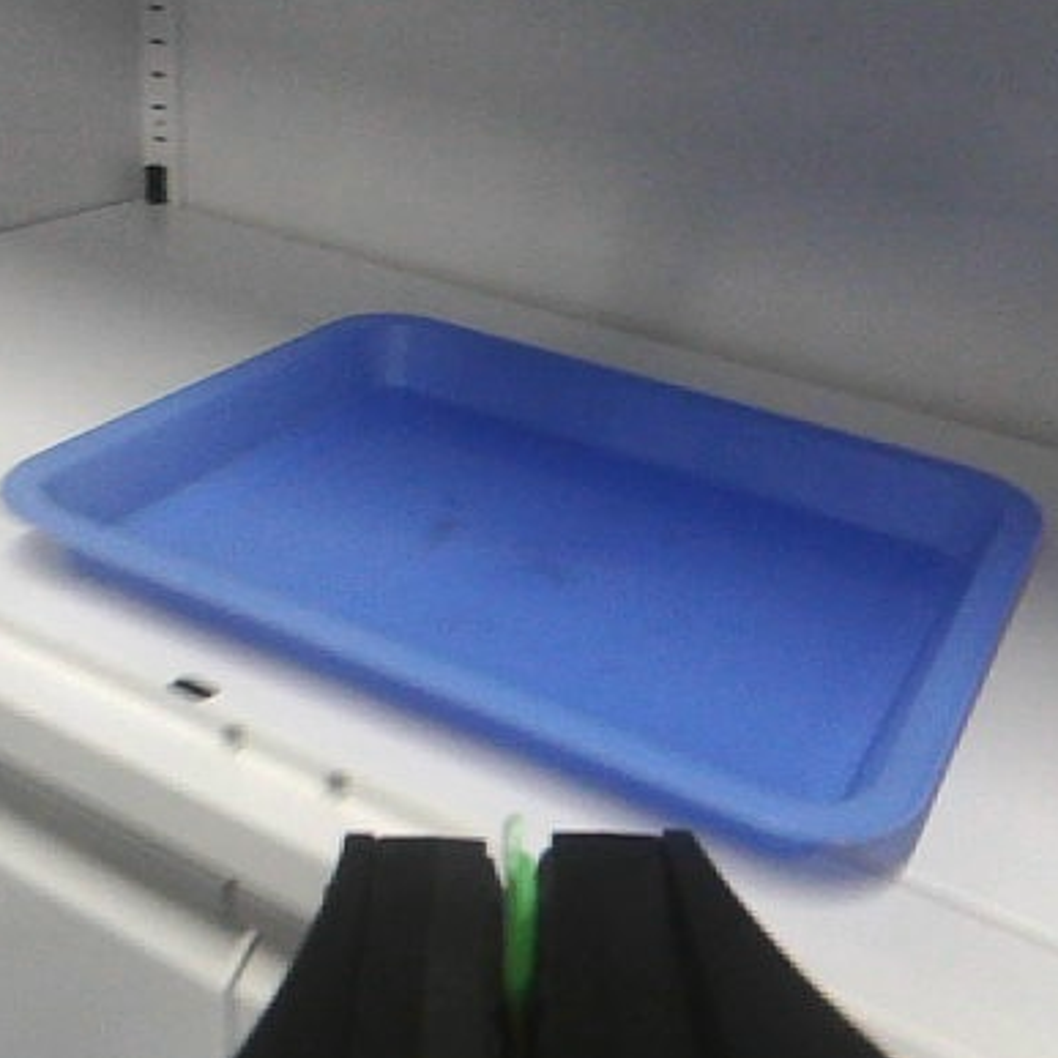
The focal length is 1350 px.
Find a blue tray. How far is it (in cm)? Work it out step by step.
Position in the image: (731, 611)
Edges: (81, 436), (978, 688)
Size in the image = sqrt((978 - 81)^2 + (688 - 436)^2) = 932 px
Physical size ≈ 32.7 cm
Distance = focal length * physical size / size in the image = 1350 * 32.7 / 932 = 47.4 cm
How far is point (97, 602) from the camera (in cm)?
46.1
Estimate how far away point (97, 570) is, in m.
0.470
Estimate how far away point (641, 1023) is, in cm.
9.1
